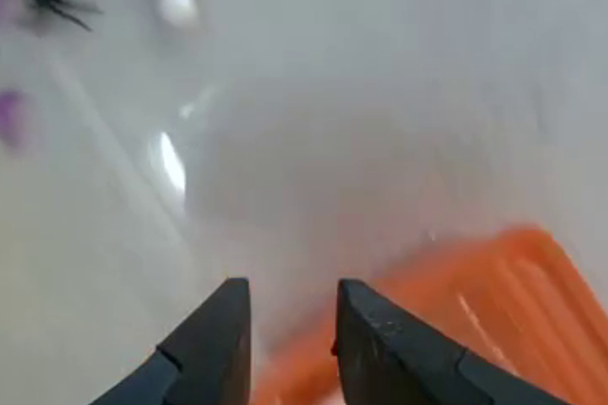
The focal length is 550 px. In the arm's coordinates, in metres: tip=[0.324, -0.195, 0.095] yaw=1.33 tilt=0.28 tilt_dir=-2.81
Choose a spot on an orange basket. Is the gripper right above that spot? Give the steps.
Orange basket: at (498, 290)
Going straight down, the gripper lands at: (322, 235)
Gap right in the picture ≈ 0.063 m
Gap up in the picture ≈ -0.017 m
Picture right, in the arm's axes = (cos(yaw), sin(yaw)) = (cos(1.33), sin(1.33)) = (0.238, 0.971)
Picture up, in the arm's axes = (-sin(yaw), cos(yaw)) = (-0.971, 0.238)
Move = gap right × picture right + gap up × picture up = 0.063 × (0.238, 0.971) + (-0.017) × (-0.971, 0.238) = (0.032, 0.057) m
Target = tip + move = (0.324, -0.195) + (0.032, 0.057) = (0.356, -0.138) m
Length of the move = √(0.032² + 0.057²) = 0.065 m
Lined up (within 0.02 m)? 0.065 ≥ 0.02, so no
